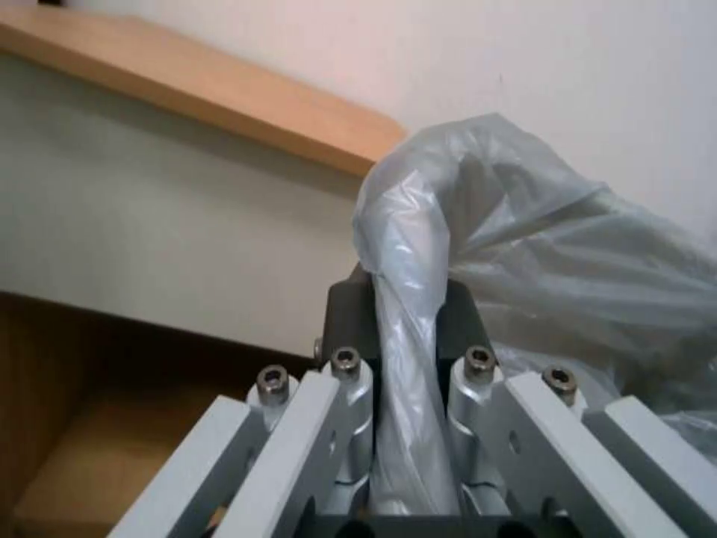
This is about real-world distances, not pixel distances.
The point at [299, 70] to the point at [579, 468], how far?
0.554 m

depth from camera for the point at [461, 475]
0.098 m

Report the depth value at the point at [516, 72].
0.595 m

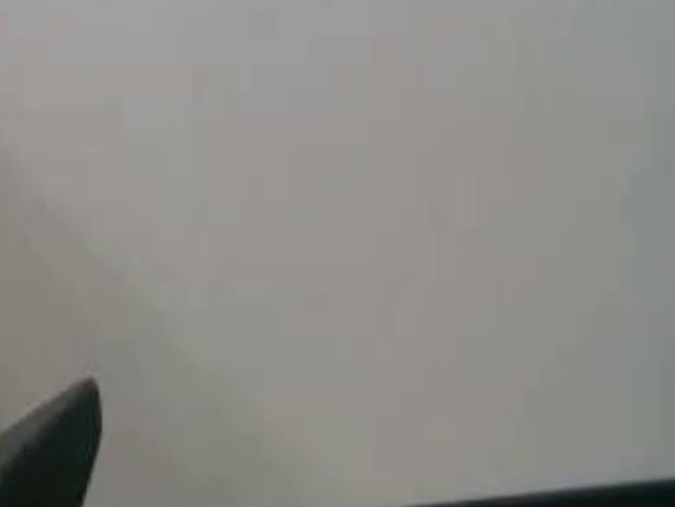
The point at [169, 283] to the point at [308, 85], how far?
0.178 m

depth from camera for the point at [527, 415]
0.778 m

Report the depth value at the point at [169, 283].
0.733 m

